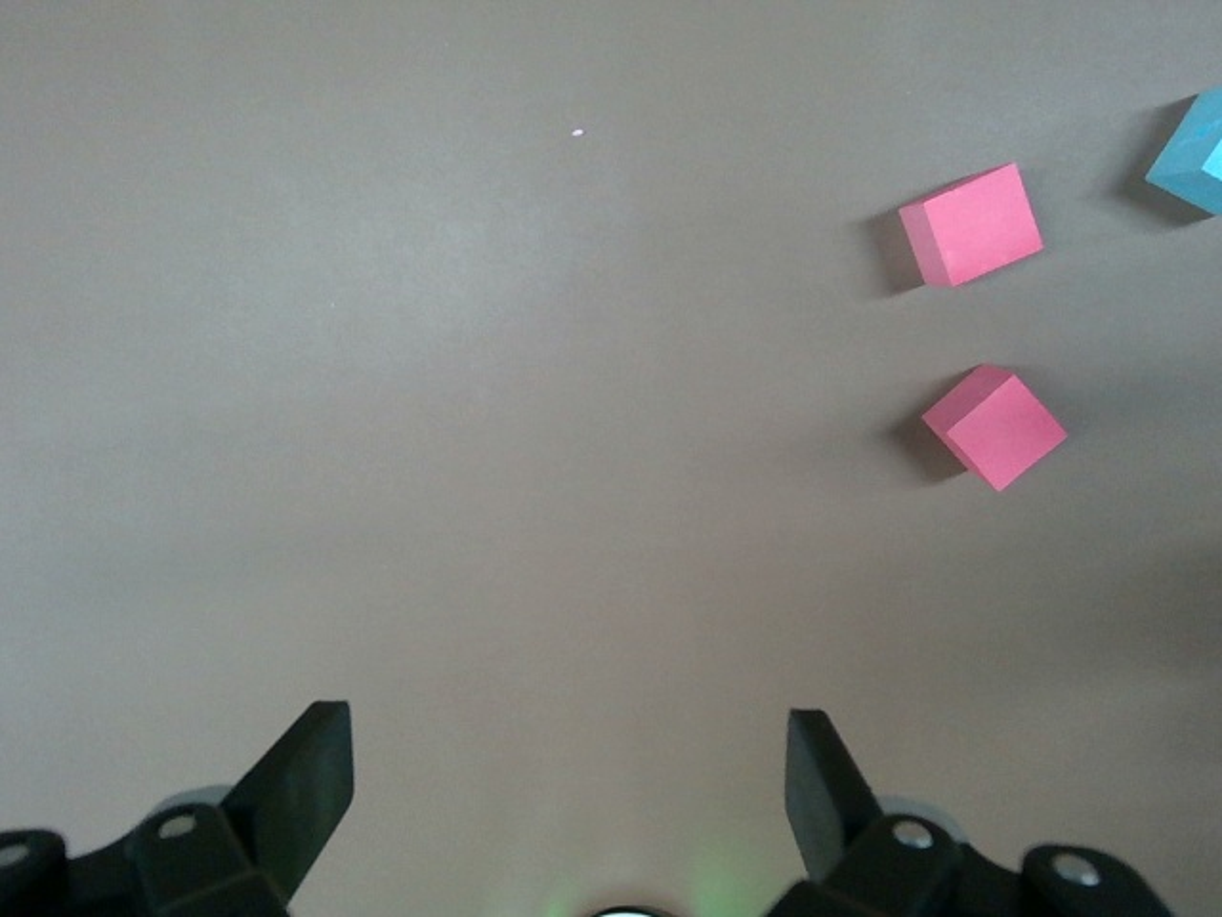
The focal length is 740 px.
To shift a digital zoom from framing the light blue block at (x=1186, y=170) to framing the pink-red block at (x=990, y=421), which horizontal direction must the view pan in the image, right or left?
left
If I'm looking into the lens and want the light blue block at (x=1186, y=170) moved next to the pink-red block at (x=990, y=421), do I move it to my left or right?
right
